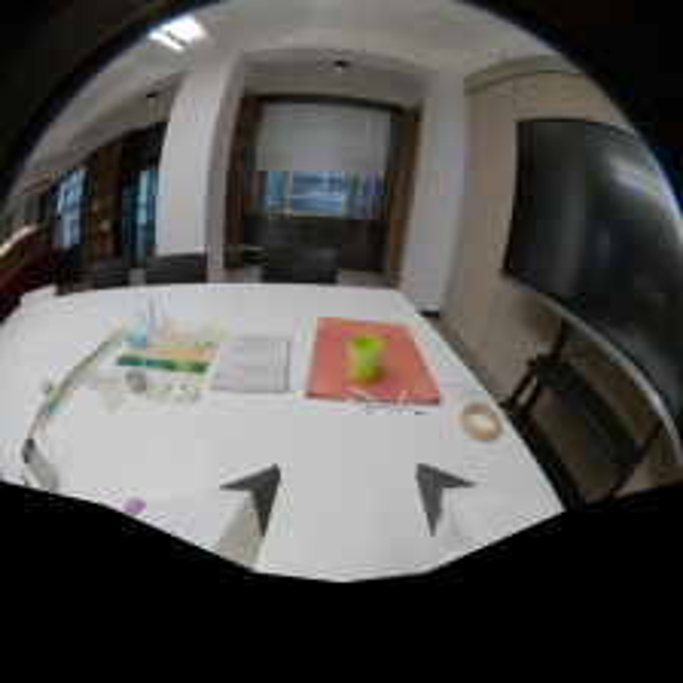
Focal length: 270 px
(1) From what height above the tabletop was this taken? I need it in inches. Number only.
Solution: 14.3
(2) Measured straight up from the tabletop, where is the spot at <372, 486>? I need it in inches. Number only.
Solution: 0.0
